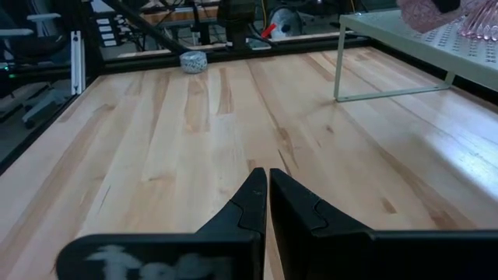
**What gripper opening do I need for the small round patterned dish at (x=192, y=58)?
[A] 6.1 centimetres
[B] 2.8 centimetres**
A

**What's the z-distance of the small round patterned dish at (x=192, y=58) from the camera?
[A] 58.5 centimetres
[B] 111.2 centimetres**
A

